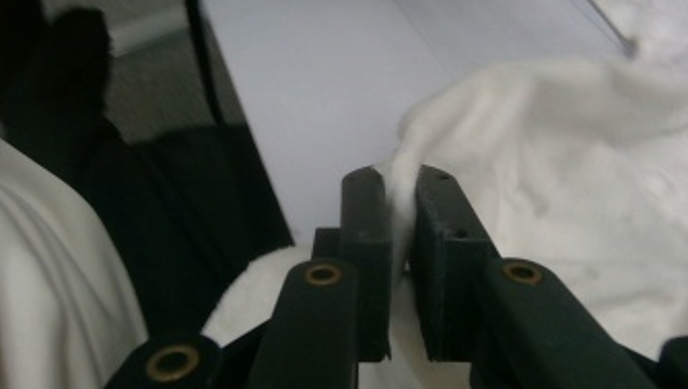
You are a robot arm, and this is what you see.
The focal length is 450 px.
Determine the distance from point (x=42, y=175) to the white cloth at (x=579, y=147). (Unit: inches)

12.2 inches

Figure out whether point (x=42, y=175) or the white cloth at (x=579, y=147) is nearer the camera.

The white cloth at (x=579, y=147)

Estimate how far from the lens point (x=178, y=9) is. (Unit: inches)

48.5 inches

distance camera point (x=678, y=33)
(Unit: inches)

9.3 inches

